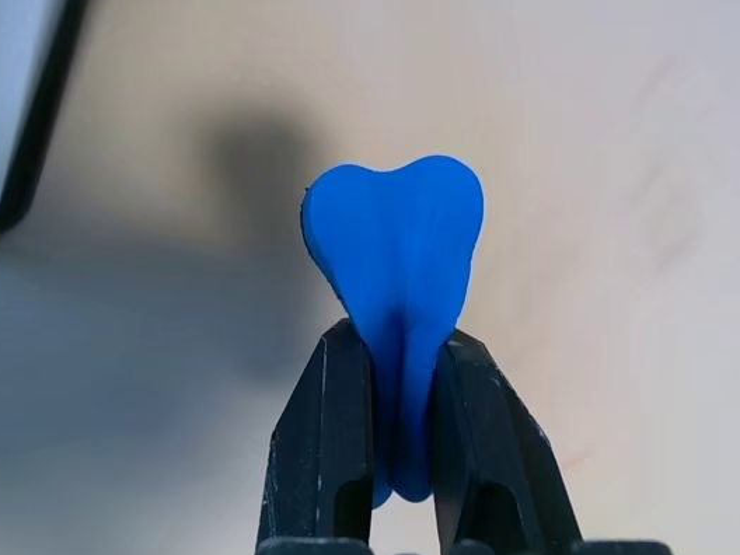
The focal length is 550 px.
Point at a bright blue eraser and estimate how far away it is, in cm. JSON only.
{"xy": [398, 252], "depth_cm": 10.1}
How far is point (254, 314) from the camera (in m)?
0.136
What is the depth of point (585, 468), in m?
0.168
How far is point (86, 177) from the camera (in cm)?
12.5
